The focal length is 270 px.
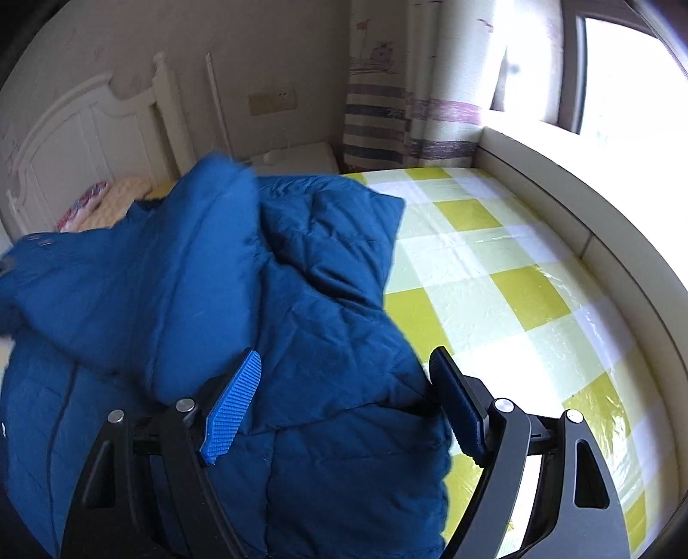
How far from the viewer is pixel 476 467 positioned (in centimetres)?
9.7

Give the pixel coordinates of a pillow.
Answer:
(96, 199)

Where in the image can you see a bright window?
[624,73]

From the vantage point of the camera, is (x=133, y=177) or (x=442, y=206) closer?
(x=442, y=206)

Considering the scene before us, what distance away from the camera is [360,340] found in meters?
0.116

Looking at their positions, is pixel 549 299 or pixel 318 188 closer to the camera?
pixel 549 299

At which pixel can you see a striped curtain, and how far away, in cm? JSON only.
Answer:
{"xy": [387, 108], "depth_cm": 55.5}

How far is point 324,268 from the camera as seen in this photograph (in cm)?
14.5

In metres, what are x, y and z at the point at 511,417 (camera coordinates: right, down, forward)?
(0.051, 0.041, 0.062)

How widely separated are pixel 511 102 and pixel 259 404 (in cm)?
70.4

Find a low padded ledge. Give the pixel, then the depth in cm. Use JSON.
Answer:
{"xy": [559, 185], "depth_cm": 19.7}

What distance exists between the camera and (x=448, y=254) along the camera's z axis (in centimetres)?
20.4

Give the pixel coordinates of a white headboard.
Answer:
(86, 129)

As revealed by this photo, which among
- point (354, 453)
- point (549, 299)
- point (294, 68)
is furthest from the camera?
point (294, 68)

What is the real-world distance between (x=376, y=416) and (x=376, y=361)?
2.4 centimetres

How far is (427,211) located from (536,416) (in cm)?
22.0

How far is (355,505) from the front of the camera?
0.074m

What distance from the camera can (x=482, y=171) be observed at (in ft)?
1.039

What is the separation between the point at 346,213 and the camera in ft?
0.598

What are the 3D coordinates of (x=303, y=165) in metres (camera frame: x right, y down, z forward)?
(-0.129, -0.359, 0.743)

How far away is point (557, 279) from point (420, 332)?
0.464 feet

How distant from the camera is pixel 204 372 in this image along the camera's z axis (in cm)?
9.6

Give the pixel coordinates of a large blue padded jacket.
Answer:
[207, 275]
